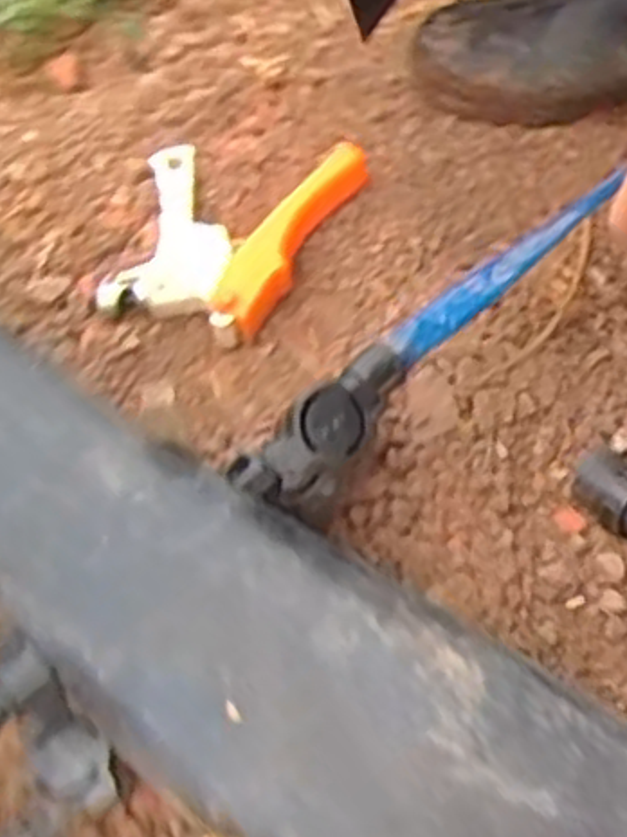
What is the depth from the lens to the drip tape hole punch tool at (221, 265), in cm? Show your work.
Opposite edges: (98, 311), (364, 153)
Actual span parallel to the image plane ≈ 16.5 cm
Span in pixels = √((364 - 98)² + (311 - 153)²) = 309 px
Focal length ≈ 1080 px
Depth = focal length · actual span / span in pixels = 1080 · 16.5 / 309 = 57.7 cm
